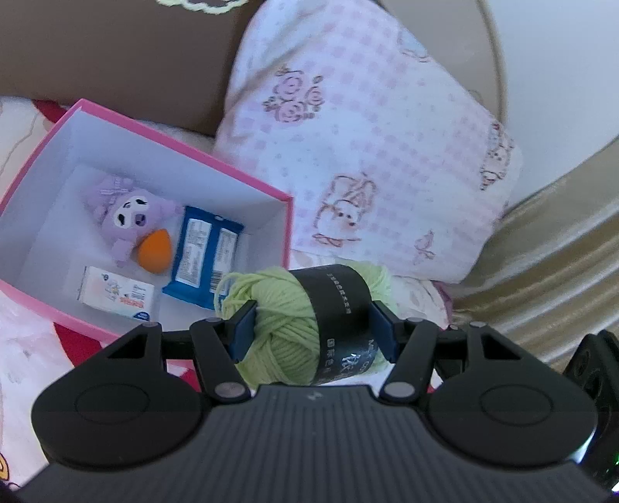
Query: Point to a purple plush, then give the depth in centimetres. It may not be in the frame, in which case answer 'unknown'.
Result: [128, 216], 27cm
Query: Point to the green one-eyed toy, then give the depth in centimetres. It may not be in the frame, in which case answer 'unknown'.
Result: unknown
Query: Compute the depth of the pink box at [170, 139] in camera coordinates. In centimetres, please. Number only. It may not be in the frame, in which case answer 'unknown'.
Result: 27
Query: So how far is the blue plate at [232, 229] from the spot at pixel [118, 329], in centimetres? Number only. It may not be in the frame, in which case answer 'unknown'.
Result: unknown
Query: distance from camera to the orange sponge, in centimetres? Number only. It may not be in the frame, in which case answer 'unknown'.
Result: 28
